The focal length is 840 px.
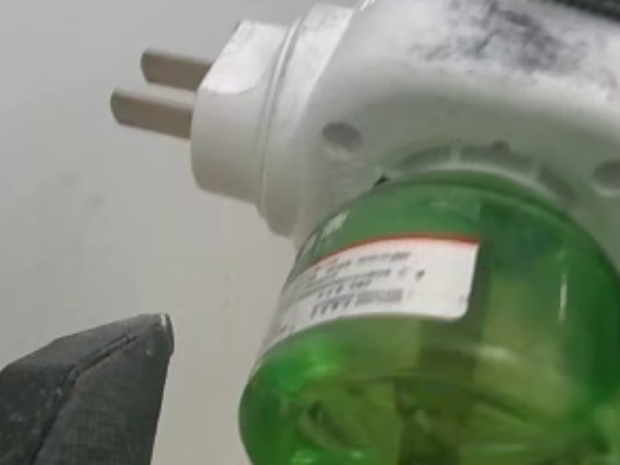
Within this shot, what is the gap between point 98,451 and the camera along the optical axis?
8.0cm

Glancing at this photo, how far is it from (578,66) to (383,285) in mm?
33

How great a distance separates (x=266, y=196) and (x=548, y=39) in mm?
39

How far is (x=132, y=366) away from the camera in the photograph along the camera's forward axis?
0.300ft

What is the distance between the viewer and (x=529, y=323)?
80 millimetres

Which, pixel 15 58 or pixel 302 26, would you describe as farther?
pixel 15 58

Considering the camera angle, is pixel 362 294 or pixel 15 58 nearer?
pixel 362 294

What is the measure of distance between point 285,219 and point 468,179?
0.092 ft

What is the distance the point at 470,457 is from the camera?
0.085 meters

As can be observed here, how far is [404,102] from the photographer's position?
0.091 meters

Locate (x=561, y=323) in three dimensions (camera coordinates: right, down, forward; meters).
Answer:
(0.025, 0.009, 0.082)

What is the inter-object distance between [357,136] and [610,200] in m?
0.030

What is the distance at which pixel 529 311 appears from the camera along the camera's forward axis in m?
0.081

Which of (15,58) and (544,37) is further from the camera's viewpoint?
(15,58)

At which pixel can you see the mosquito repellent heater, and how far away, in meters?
(436, 107), 0.090 meters

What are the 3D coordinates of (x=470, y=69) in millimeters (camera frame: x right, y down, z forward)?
(17, -17, 89)

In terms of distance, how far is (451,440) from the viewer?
0.275ft

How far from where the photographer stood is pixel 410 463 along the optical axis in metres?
0.088
